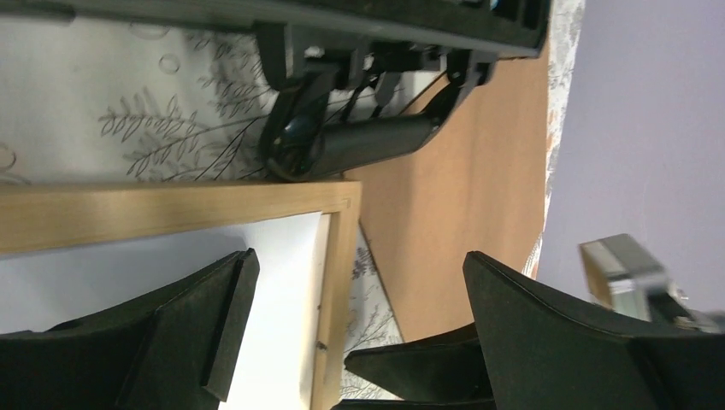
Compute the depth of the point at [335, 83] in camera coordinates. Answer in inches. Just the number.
5.1
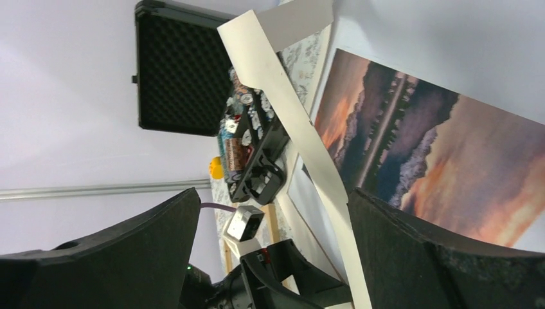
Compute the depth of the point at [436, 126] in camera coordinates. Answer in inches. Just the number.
10.1
